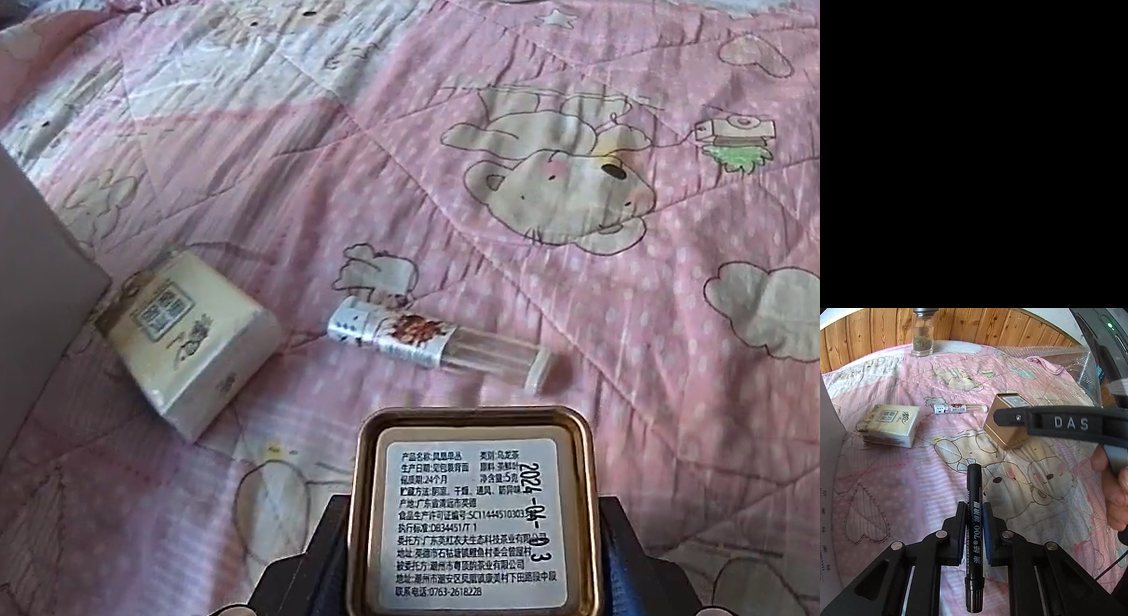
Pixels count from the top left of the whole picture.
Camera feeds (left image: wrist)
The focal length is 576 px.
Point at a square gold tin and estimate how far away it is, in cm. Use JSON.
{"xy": [478, 519], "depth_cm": 10.5}
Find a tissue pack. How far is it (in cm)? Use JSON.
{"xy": [189, 341], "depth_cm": 19.4}
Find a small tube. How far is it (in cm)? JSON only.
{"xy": [440, 341], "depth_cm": 19.6}
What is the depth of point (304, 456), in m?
0.19
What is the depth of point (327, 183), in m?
0.26
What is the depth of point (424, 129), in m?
0.28
